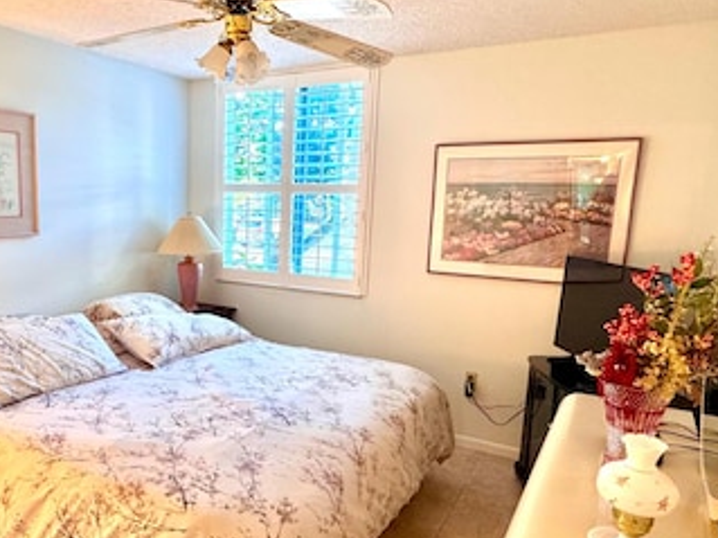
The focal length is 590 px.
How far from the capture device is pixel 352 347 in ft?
13.0

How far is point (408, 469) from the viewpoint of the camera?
2553 millimetres

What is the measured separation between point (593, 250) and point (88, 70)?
3021 millimetres

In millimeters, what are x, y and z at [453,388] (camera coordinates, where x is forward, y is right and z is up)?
(3755, 537, -739)

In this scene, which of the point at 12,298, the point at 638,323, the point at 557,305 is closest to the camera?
the point at 638,323

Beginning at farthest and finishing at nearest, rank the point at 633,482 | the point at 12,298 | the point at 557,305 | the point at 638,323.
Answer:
1. the point at 557,305
2. the point at 12,298
3. the point at 638,323
4. the point at 633,482

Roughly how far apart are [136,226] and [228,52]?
2.11m

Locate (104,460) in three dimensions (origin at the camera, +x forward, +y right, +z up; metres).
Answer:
(1.81, -0.85, -0.64)

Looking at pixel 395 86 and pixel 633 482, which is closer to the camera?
pixel 633 482

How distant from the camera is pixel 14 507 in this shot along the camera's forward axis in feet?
5.88

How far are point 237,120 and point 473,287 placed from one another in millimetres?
1987

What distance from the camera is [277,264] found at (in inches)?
163

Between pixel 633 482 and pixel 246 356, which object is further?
pixel 246 356

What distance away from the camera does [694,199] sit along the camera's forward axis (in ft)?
10.8

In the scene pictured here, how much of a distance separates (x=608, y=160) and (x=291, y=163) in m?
1.83

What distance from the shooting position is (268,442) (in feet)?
6.75

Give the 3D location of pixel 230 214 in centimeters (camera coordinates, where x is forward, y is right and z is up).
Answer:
(426, -97, 39)

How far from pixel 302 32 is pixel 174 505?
62.6 inches

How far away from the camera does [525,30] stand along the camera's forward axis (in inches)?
127

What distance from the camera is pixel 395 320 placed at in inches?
151

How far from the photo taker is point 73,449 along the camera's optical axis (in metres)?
1.86

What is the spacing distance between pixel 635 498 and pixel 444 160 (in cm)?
262

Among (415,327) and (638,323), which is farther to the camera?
(415,327)
